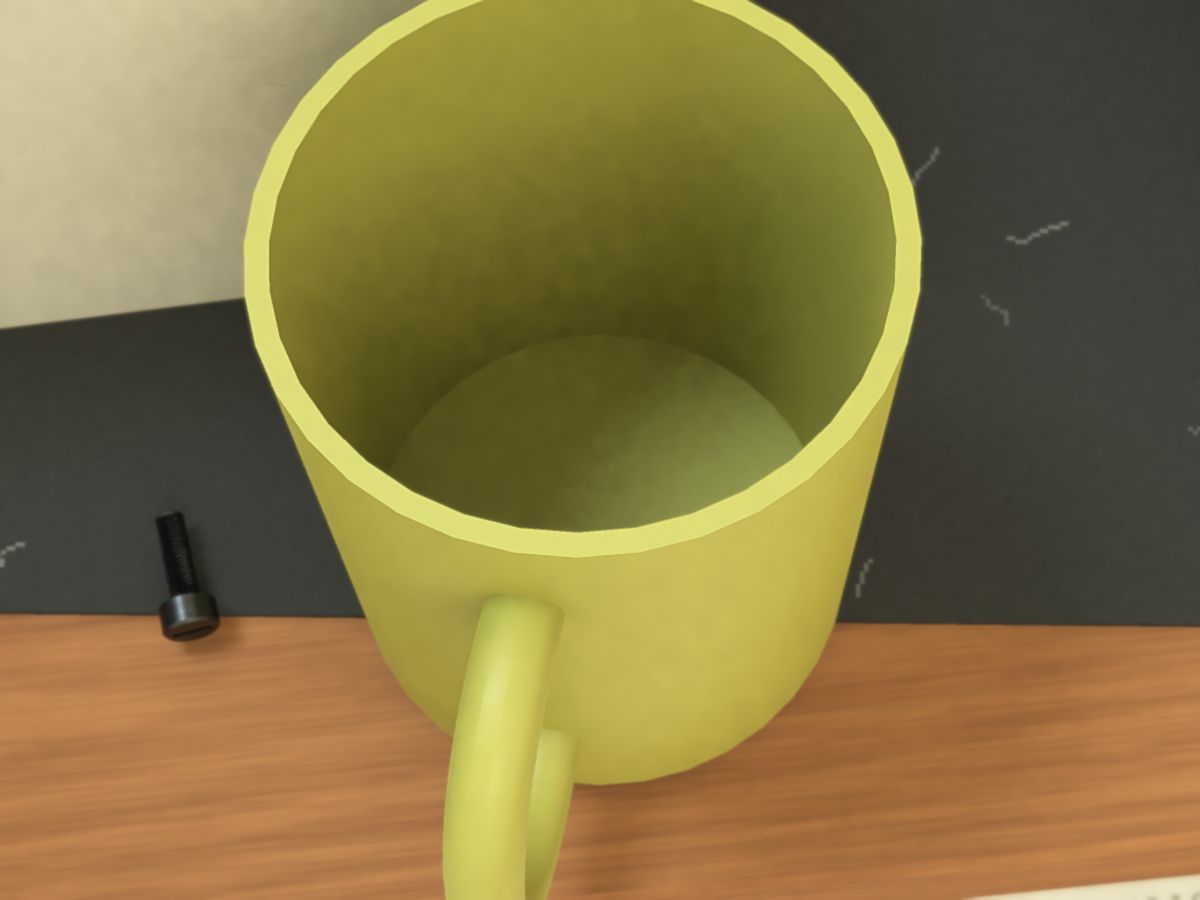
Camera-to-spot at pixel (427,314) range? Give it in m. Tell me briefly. Roughly 0.309 metres from the viewpoint.
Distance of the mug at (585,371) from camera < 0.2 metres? no
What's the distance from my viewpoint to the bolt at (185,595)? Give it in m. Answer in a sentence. The bolt at (185,595) sits about 0.316 metres away.
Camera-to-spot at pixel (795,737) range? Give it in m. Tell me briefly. Close to 0.315 metres.
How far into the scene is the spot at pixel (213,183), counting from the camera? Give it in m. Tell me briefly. About 0.315 metres from the camera.
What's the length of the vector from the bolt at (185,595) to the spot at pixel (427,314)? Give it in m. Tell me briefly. roughly 0.061 metres
